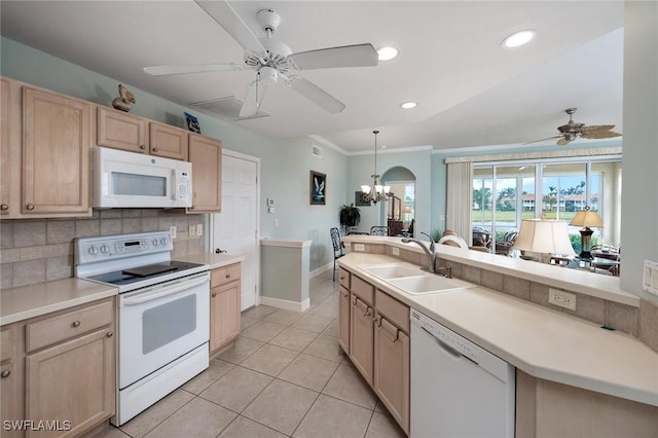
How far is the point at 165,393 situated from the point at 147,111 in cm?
243

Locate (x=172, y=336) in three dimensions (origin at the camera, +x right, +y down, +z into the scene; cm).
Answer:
(-120, 90, 203)

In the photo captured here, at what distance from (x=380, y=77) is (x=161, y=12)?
152 centimetres

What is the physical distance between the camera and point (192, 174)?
8.38ft

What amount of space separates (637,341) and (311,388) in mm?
1947

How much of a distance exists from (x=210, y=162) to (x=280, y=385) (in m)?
2.18

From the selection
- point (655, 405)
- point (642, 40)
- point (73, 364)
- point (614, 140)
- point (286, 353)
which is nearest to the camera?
point (655, 405)

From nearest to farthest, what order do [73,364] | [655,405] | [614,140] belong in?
[655,405], [73,364], [614,140]

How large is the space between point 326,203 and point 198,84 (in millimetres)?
3950

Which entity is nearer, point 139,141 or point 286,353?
point 139,141

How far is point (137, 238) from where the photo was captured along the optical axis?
2283 millimetres

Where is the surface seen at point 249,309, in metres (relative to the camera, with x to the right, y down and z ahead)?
(-1.12, 1.27, 3.70)

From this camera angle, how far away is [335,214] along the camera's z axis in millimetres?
6637

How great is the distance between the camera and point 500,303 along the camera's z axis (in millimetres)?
1429

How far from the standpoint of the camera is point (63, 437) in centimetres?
147

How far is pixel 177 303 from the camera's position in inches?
81.2

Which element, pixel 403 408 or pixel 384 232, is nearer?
pixel 403 408

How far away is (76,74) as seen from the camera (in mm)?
2025

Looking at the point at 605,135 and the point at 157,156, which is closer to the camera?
the point at 157,156

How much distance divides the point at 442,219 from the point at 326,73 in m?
5.52

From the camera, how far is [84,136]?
5.85 ft

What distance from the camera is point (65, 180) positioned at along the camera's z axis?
5.59ft

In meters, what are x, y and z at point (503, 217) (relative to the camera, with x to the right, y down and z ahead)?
(4.14, -0.04, 6.27)
